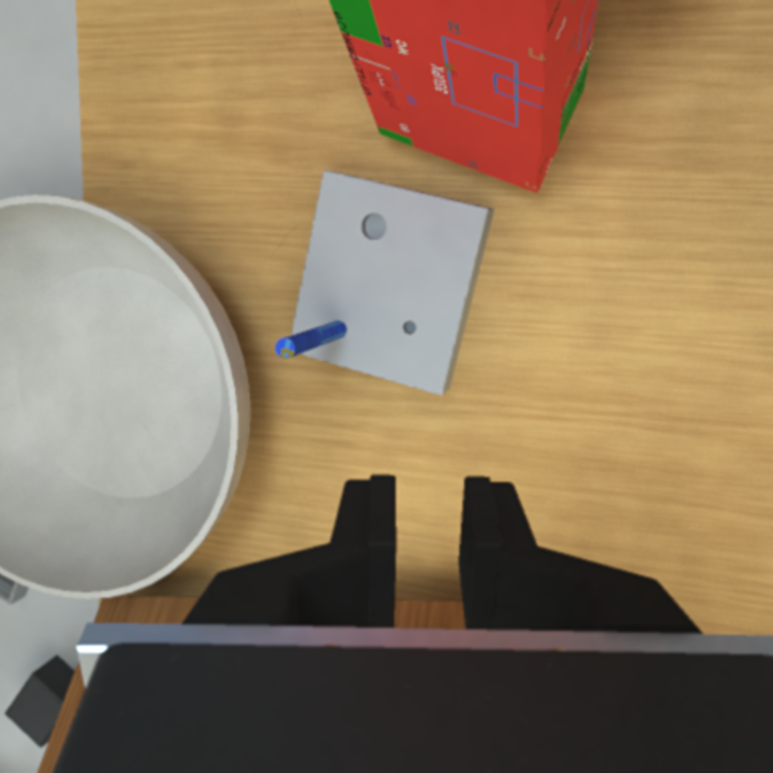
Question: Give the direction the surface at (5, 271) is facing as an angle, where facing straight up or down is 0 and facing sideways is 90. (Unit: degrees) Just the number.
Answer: 48

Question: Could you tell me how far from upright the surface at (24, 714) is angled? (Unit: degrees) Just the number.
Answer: 90

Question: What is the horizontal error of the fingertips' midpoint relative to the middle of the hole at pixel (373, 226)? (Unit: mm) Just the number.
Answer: 80

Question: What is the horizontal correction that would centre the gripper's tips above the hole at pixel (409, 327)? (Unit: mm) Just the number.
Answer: 46

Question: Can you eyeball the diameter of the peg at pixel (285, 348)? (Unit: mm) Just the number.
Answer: 7

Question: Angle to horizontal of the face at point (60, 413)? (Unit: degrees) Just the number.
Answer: 0

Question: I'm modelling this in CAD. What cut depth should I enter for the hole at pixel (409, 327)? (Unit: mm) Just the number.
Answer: 5

